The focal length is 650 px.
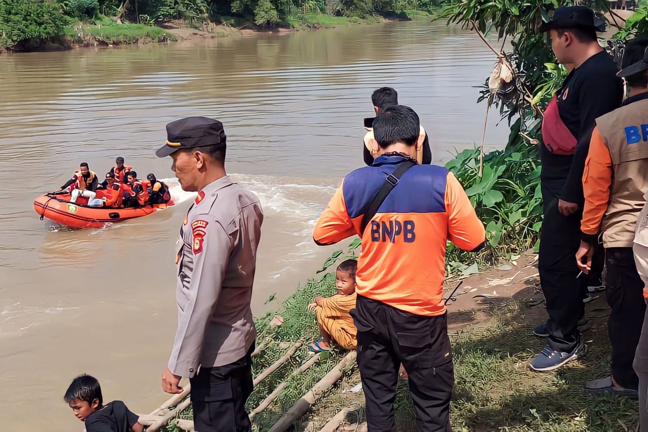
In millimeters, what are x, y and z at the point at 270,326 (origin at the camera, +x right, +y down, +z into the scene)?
(-445, 915, 5410)

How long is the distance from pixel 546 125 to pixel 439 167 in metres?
1.15

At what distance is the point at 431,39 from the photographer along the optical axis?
44875mm

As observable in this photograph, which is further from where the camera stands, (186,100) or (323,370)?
(186,100)

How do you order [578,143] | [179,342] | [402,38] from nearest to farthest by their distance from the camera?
1. [179,342]
2. [578,143]
3. [402,38]

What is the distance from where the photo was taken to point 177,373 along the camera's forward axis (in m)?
2.66

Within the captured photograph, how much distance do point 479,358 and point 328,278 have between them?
2.66 meters

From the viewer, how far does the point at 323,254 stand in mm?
9172

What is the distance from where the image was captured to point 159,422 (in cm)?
405

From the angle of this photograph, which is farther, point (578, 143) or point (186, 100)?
point (186, 100)

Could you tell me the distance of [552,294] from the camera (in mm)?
3617

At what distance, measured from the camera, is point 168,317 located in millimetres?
7359

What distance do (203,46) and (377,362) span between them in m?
40.6

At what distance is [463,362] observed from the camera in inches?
151

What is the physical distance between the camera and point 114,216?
11477 mm

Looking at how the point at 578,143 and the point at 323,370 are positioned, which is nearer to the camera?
the point at 578,143

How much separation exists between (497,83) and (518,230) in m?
1.41

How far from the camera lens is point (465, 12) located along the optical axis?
5.33 meters

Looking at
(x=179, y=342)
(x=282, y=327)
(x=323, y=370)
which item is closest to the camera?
(x=179, y=342)

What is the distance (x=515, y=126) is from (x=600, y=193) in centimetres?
357

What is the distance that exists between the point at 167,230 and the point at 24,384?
17.3 feet

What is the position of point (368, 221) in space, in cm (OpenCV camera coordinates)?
(18, 2, 266)

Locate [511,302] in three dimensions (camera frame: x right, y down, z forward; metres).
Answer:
(1.37, 0.63, 4.75)
